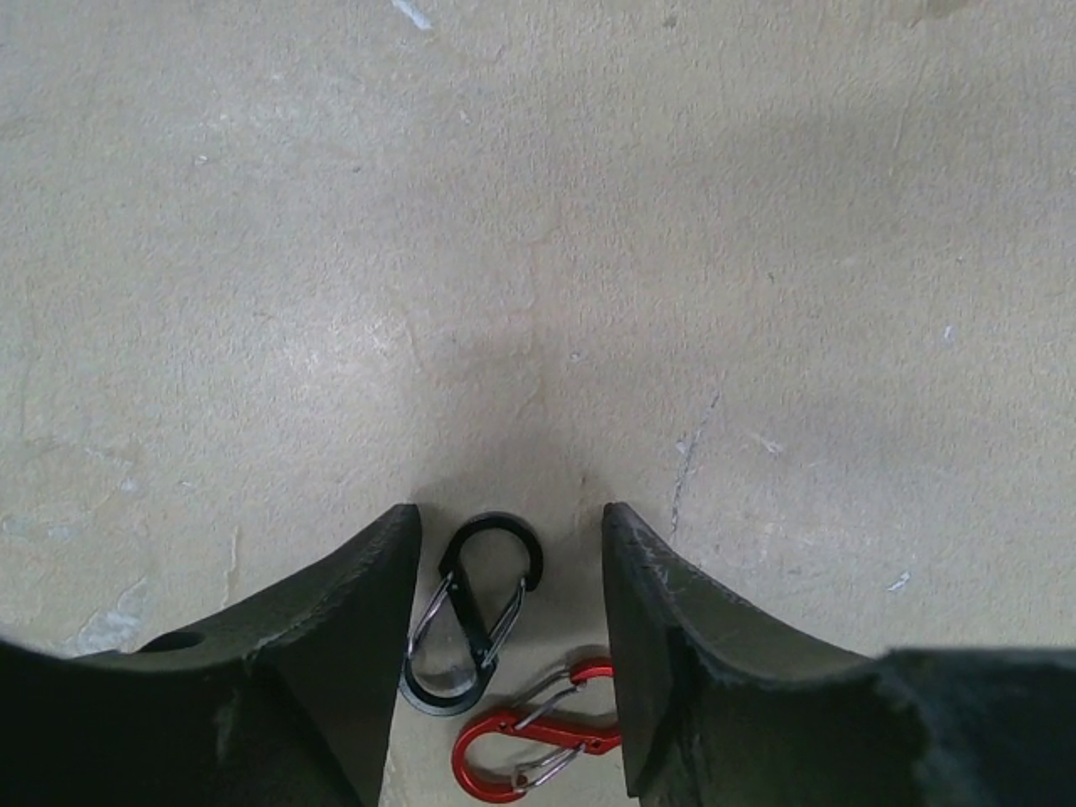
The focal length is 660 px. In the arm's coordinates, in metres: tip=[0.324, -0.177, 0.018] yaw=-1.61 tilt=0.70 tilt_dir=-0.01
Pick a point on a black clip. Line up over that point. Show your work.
Black clip: pixel (479, 614)
Going straight down, the gripper lands at: (511, 515)
Gap right in the image ≈ -0.007 m
Gap up in the image ≈ -0.024 m
Image right, in the arm's axes = (cos(yaw), sin(yaw)) = (cos(-1.61), sin(-1.61)) = (-0.039, -0.999)
Image up, in the arm's axes = (-sin(yaw), cos(yaw)) = (0.999, -0.039)
Move = gap right × image right + gap up × image up = -0.007 × (-0.039, -0.999) + (-0.024) × (0.999, -0.039) = (-0.024, 0.008) m
New position = tip + move = (0.324, -0.177) + (-0.024, 0.008) = (0.300, -0.169) m
Length of the move = √((-0.024)² + 0.008²) = 0.025 m
Lined up before the move (within 0.02 m)? 0.025 ≥ 0.02, so no
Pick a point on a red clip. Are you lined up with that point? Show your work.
Red clip: pixel (538, 754)
Going straight down, the gripper lands at: (511, 515)
Gap right in the image ≈ 0.006 m
Gap up in the image ≈ -0.062 m
Image right, in the arm's axes = (cos(yaw), sin(yaw)) = (cos(-1.61), sin(-1.61)) = (-0.039, -0.999)
Image up, in the arm's axes = (-sin(yaw), cos(yaw)) = (0.999, -0.039)
Move = gap right × image right + gap up × image up = 0.006 × (-0.039, -0.999) + (-0.062) × (0.999, -0.039) = (-0.062, -0.004) m
New position = tip + move = (0.324, -0.177) + (-0.062, -0.004) = (0.262, -0.181) m
Length of the move = √((-0.062)² + (-0.004)²) = 0.062 m
Lined up (within 0.02 m)? 0.062 ≥ 0.02, so no
